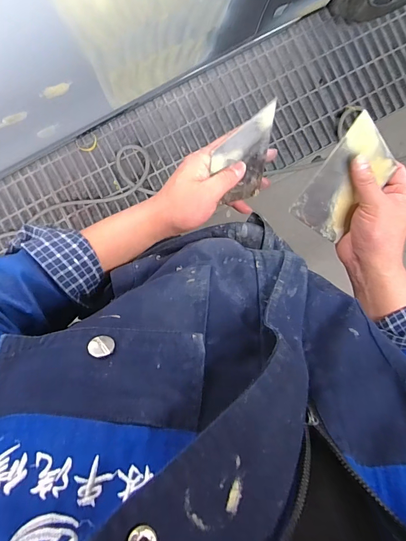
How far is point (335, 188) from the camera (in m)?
0.361
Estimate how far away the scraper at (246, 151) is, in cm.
36.2
